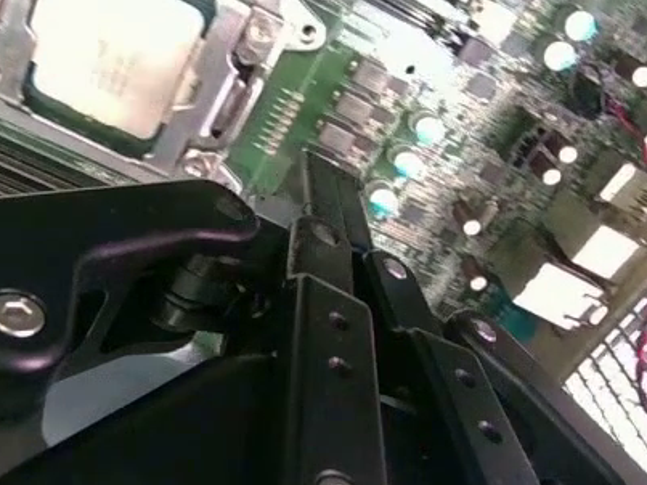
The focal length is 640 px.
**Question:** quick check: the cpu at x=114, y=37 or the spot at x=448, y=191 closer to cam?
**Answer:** the cpu at x=114, y=37

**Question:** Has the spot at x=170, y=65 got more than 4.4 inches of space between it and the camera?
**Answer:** yep

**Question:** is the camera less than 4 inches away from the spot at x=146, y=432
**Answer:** yep

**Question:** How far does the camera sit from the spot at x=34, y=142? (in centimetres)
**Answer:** 19.6 centimetres

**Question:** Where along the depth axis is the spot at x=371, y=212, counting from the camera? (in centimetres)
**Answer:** 21.6 centimetres

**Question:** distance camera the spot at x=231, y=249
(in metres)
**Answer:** 0.109 metres

